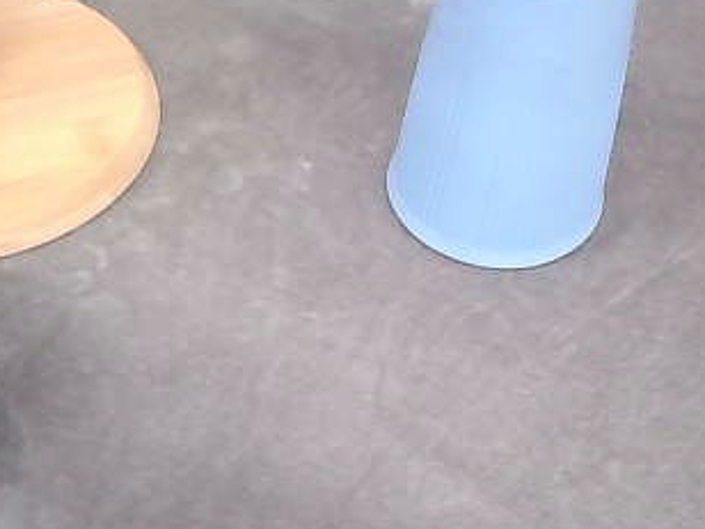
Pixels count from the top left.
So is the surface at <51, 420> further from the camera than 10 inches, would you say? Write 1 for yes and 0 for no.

1

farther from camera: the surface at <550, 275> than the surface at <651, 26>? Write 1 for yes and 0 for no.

0

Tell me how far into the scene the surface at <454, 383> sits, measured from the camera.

13.7 inches

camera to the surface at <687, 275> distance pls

15.0 inches

